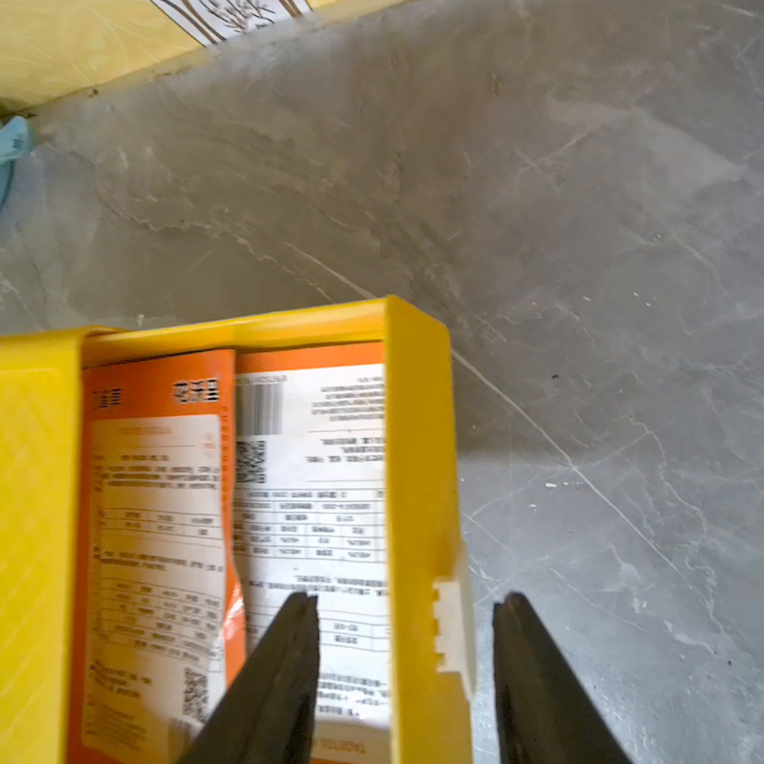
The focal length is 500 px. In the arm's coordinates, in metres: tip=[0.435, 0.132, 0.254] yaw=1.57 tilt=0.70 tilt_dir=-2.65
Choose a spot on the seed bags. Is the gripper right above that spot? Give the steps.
Seed bags: pixel (316, 474)
Where the gripper would land: (535, 472)
Error right in the image ≈ -0.067 m
Error up in the image ≈ 0.013 m
Image right, in the arm's axes = (cos(yaw), sin(yaw)) = (cos(1.57), sin(1.57)) = (0.001, 1.000)
Image up, in the arm's axes = (-sin(yaw), cos(yaw)) = (-1.000, 0.001)
Move = error right × image right + error up × image up = -0.067 × (0.001, 1.000) + 0.013 × (-1.000, 0.001) = (-0.013, -0.067) m
New position = tip + move = (0.435, 0.132) + (-0.013, -0.067) = (0.422, 0.065) m
Length of the move = √((-0.013)² + (-0.067)²) = 0.068 m
Lined up (within 0.02 m)? 0.068 ≥ 0.02, so no
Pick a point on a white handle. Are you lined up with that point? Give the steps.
White handle: pixel (456, 620)
Where the gripper would land: (535, 472)
Error right in the image ≈ -0.003 m
Error up in the image ≈ -0.019 m
Image right, in the arm's axes = (cos(yaw), sin(yaw)) = (cos(1.57), sin(1.57)) = (0.001, 1.000)
Image up, in the arm's axes = (-sin(yaw), cos(yaw)) = (-1.000, 0.001)
Move = error right × image right + error up × image up = -0.003 × (0.001, 1.000) + (-0.019) × (-1.000, 0.001) = (0.019, -0.003) m
New position = tip + move = (0.435, 0.132) + (0.019, -0.003) = (0.454, 0.129) m
Length of the move = √(0.019² + (-0.003)²) = 0.019 m
Lined up (within 0.02 m)? 0.019 < 0.02, so yes
